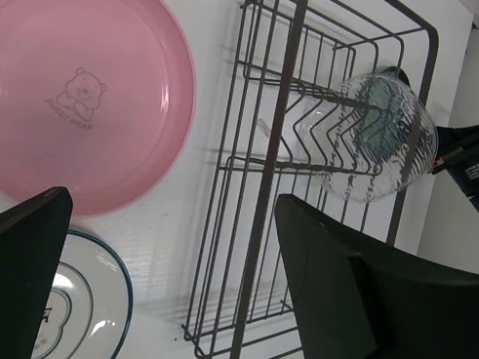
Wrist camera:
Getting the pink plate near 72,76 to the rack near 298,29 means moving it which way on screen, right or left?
right

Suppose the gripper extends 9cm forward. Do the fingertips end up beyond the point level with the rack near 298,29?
no

